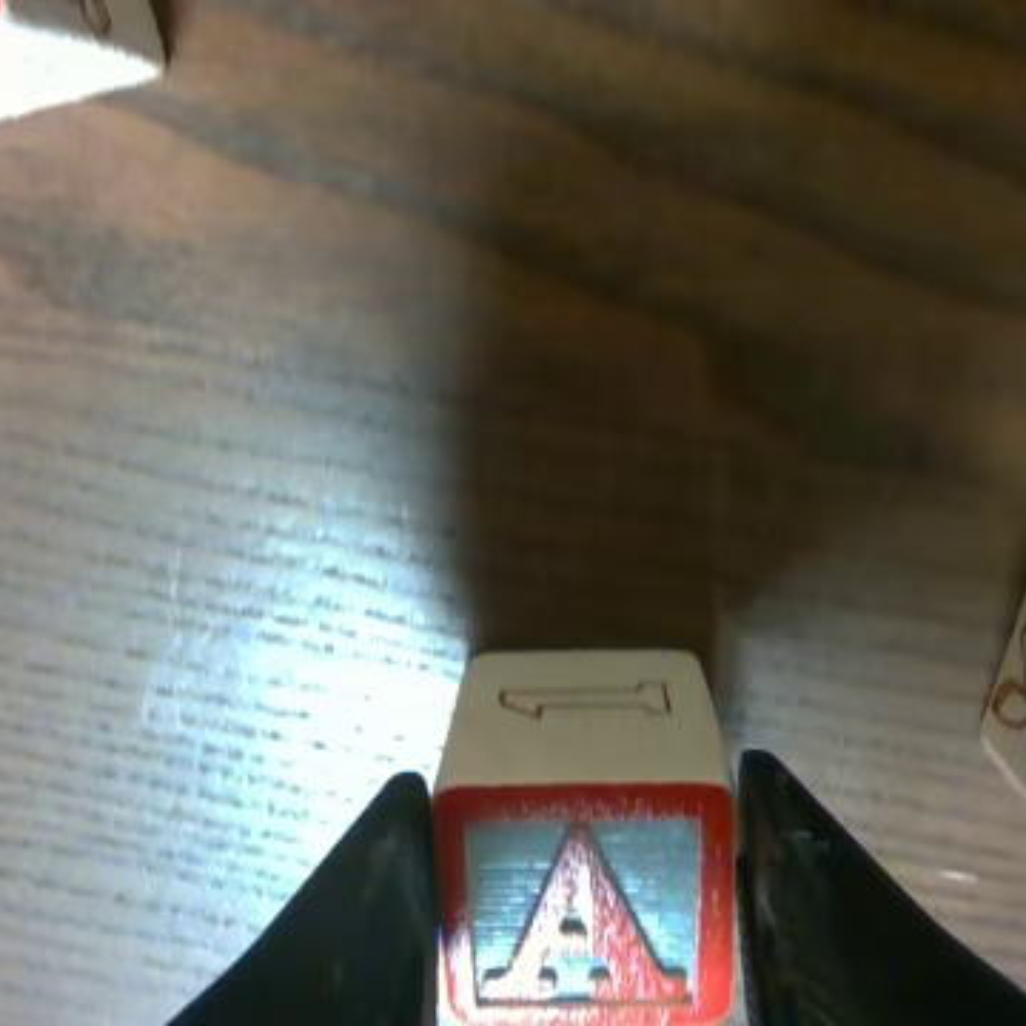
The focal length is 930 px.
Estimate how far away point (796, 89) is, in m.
0.099
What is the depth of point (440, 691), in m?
0.119
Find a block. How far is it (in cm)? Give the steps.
Location: (585, 799)
Edge pixels: (437, 836), (733, 836)
Apparent size = 733 - 437 = 296 px
Actual size ≈ 2.8 cm
Distance = focal length · actual size / apparent size = 930 · 2.8 / 296 = 8.8 cm
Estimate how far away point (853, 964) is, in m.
0.060
